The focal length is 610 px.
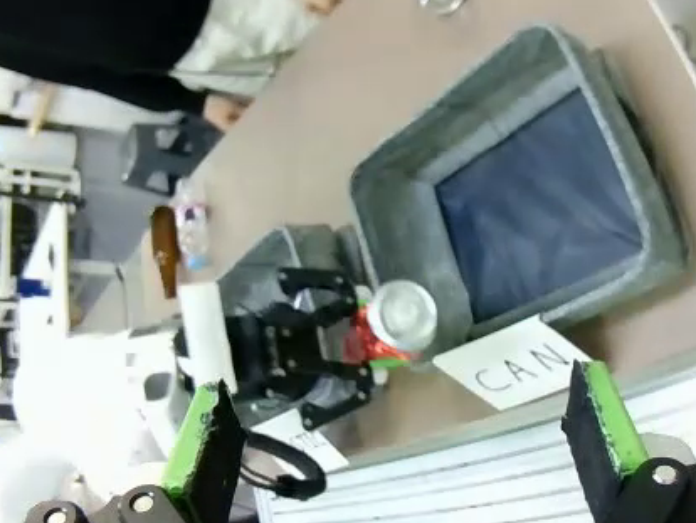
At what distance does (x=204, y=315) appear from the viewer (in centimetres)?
41.2

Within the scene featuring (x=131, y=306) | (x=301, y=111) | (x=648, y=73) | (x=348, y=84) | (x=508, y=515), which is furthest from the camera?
(x=131, y=306)

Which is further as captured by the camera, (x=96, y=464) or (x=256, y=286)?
(x=256, y=286)

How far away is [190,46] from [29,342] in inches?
70.61

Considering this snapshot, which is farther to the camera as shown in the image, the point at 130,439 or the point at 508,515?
the point at 508,515

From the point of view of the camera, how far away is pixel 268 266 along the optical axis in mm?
838

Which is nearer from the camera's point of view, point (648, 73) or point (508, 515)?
point (648, 73)

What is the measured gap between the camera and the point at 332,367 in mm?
505

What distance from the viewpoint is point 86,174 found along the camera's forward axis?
4.61 m

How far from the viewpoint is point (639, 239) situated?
474 millimetres

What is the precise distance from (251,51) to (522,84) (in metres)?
0.67

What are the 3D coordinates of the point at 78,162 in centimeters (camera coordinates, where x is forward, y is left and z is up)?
(482.7, 228.0, 81.9)

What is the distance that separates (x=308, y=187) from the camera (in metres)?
0.87

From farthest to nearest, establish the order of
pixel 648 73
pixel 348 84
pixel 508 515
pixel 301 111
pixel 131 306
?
pixel 131 306 > pixel 301 111 > pixel 348 84 > pixel 508 515 > pixel 648 73

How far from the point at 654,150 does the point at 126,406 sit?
0.49 meters

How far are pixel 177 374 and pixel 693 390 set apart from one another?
1.603 feet

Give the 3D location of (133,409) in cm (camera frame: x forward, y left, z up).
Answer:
(47.7, 17.6, -12.1)

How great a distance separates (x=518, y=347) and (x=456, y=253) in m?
0.17

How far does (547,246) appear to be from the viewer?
1.812 feet

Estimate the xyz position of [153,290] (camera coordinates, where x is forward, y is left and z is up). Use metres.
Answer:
(1.321, 0.429, -0.064)

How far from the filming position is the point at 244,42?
1.05 m

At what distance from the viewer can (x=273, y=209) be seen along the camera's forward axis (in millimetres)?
942

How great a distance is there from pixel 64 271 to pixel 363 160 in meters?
1.67
